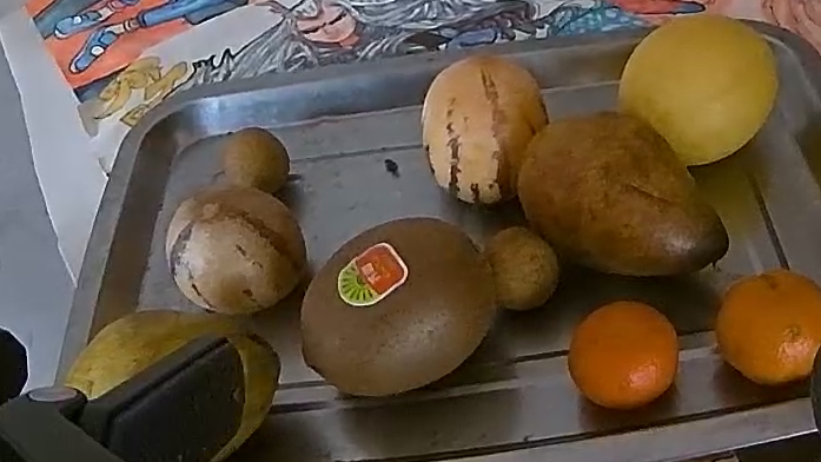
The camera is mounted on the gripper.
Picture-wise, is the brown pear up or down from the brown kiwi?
up

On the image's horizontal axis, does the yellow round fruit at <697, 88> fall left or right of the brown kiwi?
right

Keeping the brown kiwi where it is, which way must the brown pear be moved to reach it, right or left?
left

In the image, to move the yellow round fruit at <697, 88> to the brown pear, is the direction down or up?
down

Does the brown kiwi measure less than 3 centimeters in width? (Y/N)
N

